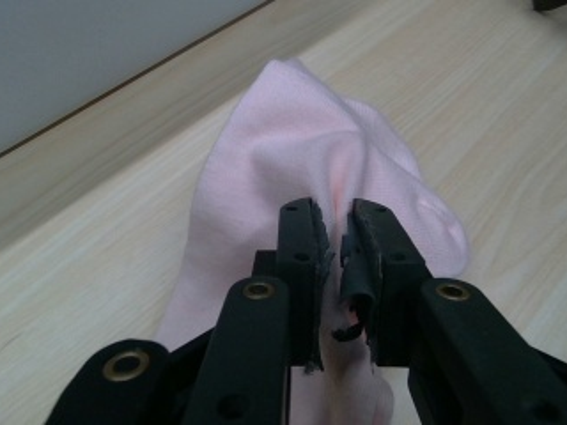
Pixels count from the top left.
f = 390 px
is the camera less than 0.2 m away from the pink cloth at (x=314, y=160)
yes

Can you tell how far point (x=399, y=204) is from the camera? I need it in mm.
112

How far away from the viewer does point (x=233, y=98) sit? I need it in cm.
20

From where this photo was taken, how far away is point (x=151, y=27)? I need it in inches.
7

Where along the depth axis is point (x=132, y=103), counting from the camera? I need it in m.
0.20

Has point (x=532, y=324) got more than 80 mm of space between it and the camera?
yes

